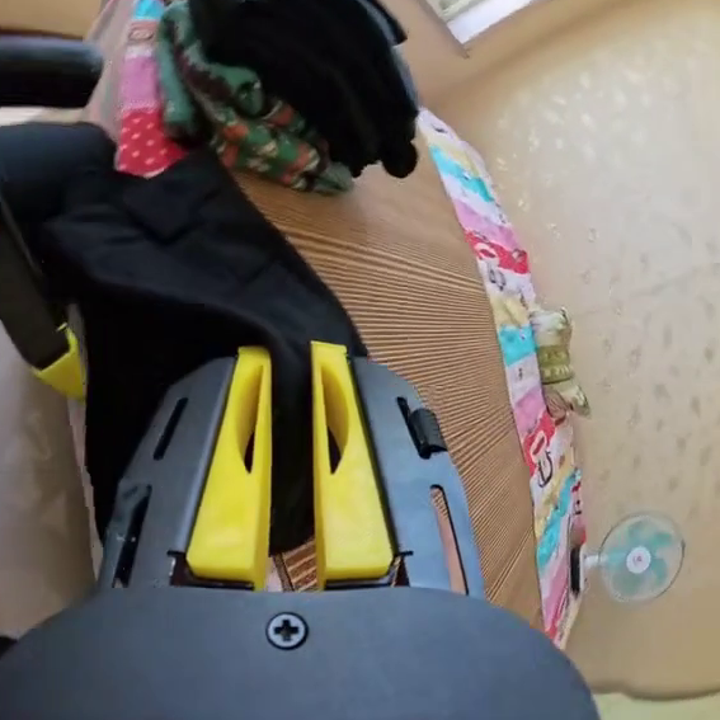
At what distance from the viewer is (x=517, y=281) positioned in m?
1.63

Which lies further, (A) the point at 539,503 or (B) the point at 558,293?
(B) the point at 558,293

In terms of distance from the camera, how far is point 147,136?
326 millimetres

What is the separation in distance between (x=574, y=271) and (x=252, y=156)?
192.4 centimetres

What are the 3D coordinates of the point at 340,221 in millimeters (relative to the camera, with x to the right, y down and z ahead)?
(-26, -235, 584)

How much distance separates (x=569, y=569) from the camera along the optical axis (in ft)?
4.68

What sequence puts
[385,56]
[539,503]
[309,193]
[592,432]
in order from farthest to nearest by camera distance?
[592,432] → [539,503] → [309,193] → [385,56]

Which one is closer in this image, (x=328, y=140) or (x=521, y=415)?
(x=328, y=140)

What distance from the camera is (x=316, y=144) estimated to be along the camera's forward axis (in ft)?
1.60

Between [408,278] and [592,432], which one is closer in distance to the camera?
[408,278]

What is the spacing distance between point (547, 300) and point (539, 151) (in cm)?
87.1

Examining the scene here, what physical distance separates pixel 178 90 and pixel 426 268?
0.61 metres

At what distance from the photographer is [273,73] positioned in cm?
35.5

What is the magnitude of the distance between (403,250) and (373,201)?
120 millimetres

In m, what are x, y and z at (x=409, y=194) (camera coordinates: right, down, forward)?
(0.143, -0.427, 0.884)

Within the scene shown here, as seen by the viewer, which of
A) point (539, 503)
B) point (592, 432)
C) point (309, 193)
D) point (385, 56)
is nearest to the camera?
point (385, 56)

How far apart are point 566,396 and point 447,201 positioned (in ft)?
3.51

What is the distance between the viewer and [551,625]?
1083mm

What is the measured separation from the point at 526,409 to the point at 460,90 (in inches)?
80.26

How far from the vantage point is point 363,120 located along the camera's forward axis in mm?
486

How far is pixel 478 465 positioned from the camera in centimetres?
78.5

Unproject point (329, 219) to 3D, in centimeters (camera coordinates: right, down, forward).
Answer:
(-4.4, -23.1, 55.9)

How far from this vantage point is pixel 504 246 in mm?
1651
